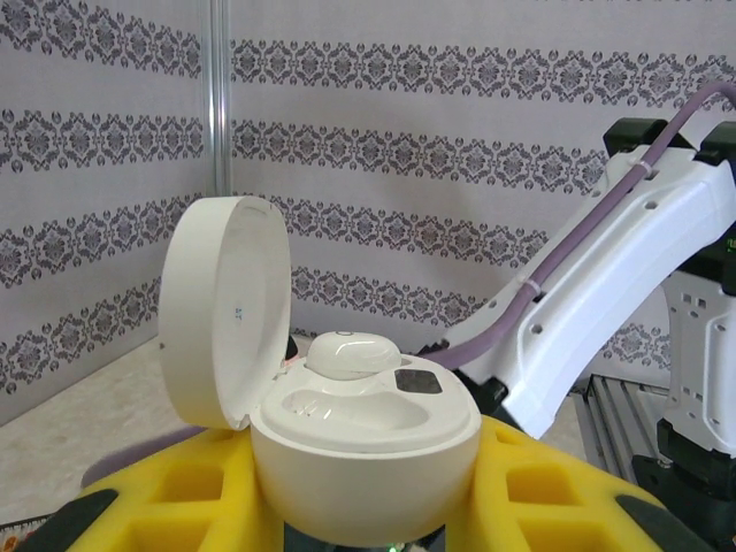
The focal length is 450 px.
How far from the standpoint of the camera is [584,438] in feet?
2.085

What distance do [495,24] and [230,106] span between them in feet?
1.567

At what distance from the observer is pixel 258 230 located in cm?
8.9

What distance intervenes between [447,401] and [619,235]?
212 mm

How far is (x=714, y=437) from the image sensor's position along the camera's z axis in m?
0.397

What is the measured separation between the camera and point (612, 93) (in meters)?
0.656

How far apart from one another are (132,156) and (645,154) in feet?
2.233

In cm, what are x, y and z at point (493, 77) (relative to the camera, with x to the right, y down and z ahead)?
(20.6, -31.2, 69.4)

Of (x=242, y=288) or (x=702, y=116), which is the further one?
(x=702, y=116)

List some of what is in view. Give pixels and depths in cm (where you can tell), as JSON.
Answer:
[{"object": "lid", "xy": [219, 311]}, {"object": "open white charging case", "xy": [366, 455], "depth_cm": 6.2}]

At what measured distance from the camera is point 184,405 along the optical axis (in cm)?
6.7

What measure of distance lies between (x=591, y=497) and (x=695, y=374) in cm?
40.7

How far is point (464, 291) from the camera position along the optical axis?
31.81 inches

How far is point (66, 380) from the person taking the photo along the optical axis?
0.639m

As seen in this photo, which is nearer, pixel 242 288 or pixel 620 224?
pixel 242 288

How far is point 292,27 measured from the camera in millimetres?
762

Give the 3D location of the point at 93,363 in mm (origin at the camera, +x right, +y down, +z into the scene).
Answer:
(-405, 128, 682)
